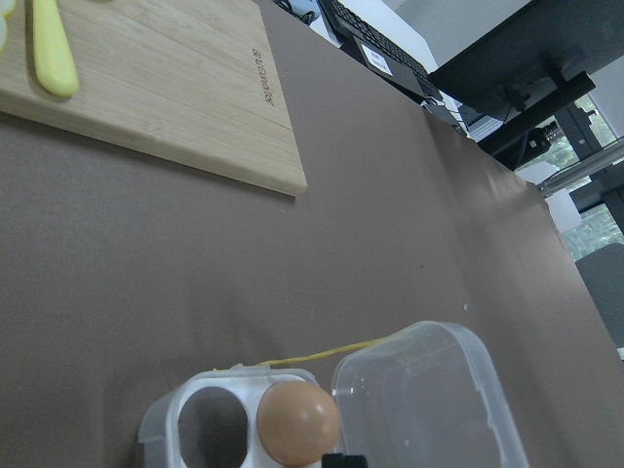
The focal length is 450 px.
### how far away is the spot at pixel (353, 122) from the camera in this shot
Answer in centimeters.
56.9 cm.

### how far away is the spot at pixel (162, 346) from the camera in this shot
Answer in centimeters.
25.0 cm.

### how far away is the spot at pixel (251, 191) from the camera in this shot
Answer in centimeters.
36.6 cm.

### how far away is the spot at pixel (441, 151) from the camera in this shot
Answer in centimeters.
77.2 cm.

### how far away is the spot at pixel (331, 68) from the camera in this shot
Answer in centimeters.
60.0 cm.

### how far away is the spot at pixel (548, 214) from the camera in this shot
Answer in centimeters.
116.7 cm.

